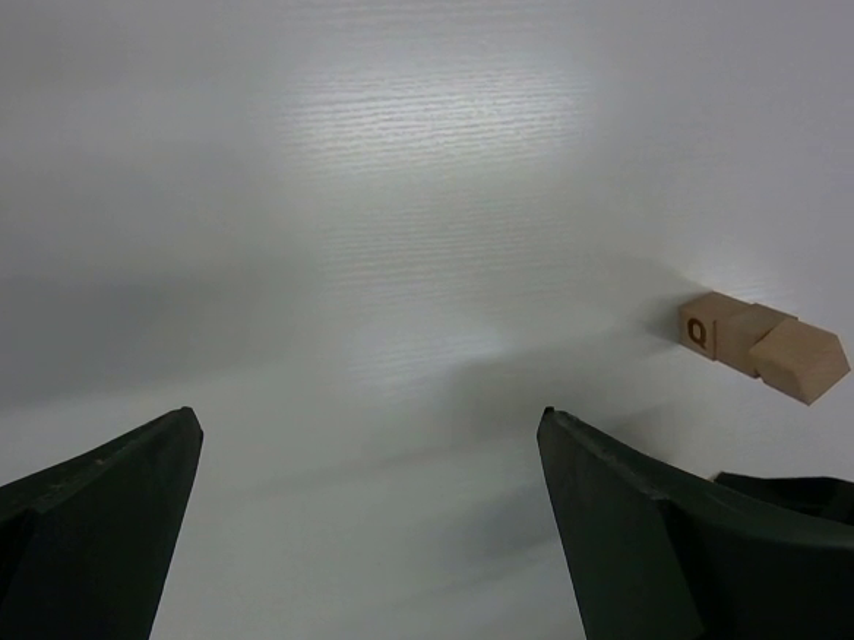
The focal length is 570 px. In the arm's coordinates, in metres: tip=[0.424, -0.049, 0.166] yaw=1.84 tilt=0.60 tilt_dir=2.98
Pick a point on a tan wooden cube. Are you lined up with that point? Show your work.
Tan wooden cube: at (745, 328)
Where the gripper would land, going straight down: (291, 292)
Offset right in the image ~ 0.251 m
Offset up in the image ~ -0.028 m
Image right, in the arm's axes = (cos(yaw), sin(yaw)) = (cos(1.84), sin(1.84)) = (-0.266, 0.964)
Image up, in the arm's axes = (-sin(yaw), cos(yaw)) = (-0.964, -0.266)
Move = offset right * image right + offset up * image up = 0.251 * (-0.266, 0.964) + (-0.028) * (-0.964, -0.266) = (-0.040, 0.249) m
Goal = tip + move = (0.424, -0.049) + (-0.040, 0.249) = (0.384, 0.200) m
Distance to move = sqrt((-0.040)**2 + 0.249**2) = 0.252 m
Lined up (within 0.02 m)? 0.252 >= 0.02, so no
